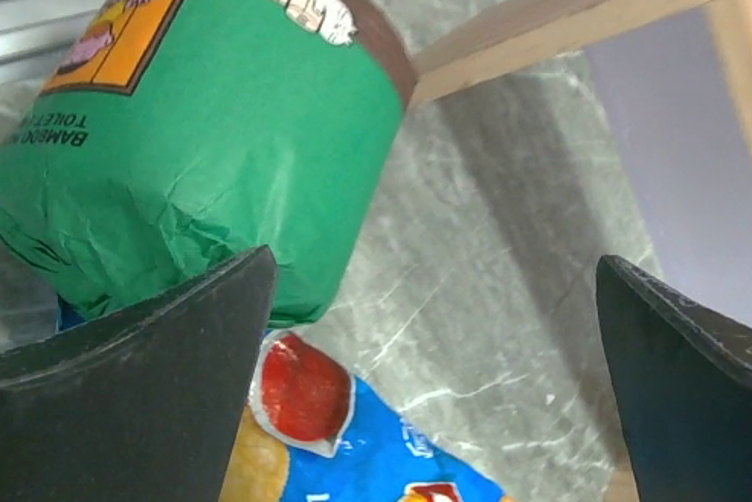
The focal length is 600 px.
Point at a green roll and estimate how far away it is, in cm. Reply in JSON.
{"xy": [218, 118], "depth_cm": 16.7}
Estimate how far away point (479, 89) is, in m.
0.455
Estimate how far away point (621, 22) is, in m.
0.233
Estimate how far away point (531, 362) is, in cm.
44.4
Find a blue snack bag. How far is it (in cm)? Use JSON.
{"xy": [333, 476], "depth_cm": 25.0}
